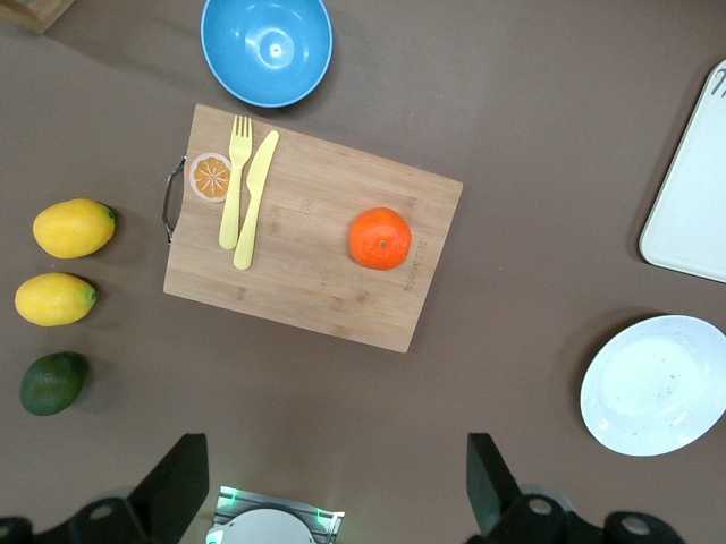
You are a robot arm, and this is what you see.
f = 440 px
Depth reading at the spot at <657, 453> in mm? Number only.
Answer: 656
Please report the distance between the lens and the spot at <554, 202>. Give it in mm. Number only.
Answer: 567
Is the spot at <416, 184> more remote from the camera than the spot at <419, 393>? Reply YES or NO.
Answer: NO
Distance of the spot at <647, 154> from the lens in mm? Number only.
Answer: 555
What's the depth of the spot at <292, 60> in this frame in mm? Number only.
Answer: 495
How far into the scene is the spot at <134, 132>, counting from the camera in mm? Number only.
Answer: 520
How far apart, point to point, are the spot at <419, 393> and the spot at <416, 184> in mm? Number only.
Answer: 297
